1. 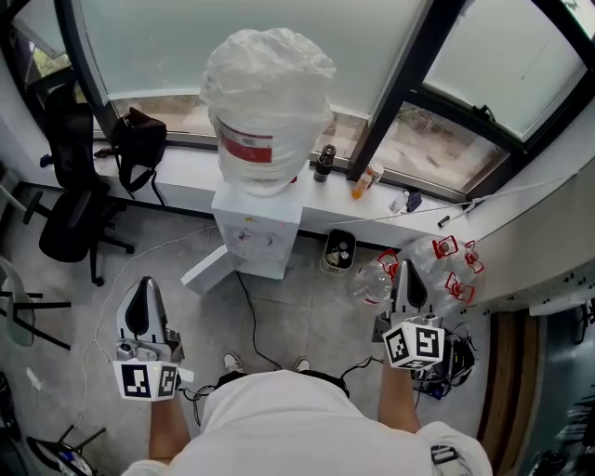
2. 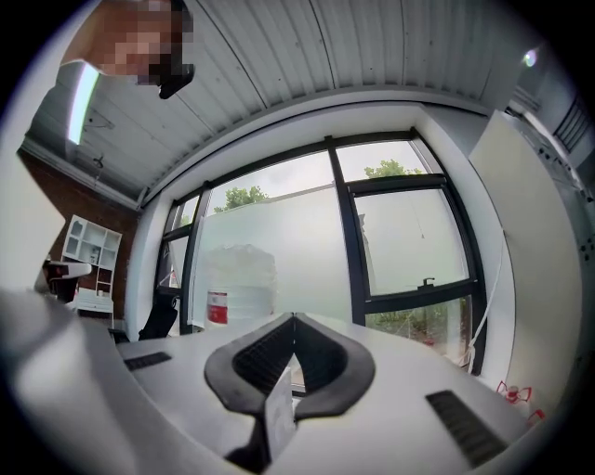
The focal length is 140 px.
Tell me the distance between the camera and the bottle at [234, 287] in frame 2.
approximately 38.7 cm
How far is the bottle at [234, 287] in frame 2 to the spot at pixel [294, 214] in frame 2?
approximately 85.0 cm
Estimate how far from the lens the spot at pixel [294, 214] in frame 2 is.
approximately 113.5 cm
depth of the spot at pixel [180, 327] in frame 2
approximately 111.0 cm
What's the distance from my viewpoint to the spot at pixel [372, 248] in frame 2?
approximately 83.6 cm
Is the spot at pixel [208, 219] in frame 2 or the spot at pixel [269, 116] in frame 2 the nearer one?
the spot at pixel [269, 116] in frame 2
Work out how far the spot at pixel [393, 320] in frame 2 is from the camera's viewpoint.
approximately 71.3 cm
